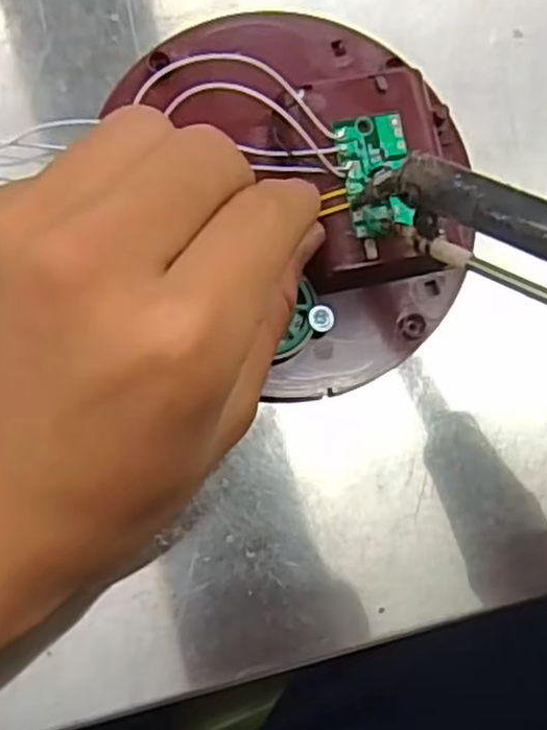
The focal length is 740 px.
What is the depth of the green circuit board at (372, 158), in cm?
21.8
